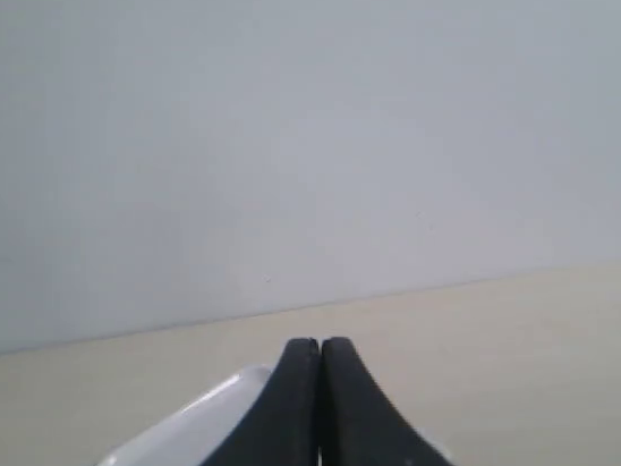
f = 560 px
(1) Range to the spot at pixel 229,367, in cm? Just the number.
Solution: 63
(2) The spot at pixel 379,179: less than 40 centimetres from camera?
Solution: No.
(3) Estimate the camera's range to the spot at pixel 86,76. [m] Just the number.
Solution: 0.62
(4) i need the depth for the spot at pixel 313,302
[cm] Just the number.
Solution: 73
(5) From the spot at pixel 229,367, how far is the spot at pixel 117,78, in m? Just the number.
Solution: 0.34
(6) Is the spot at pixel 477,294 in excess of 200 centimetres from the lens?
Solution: No.
